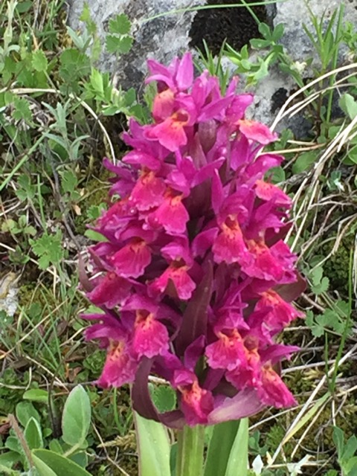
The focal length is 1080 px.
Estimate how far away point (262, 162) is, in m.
0.249
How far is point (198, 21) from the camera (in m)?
0.411
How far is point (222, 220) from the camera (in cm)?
24.2
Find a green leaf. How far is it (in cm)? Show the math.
Location: (76, 416)
Endpoints: (73, 445), (79, 385)
Span in the image = √((79 − 73)² + (445 − 385)²) = 60 px
Actual span ≈ 1.7 cm
Depth = focal length × actual span ÷ span in the image = 1080 × 1.7 ÷ 60 = 30.6 cm
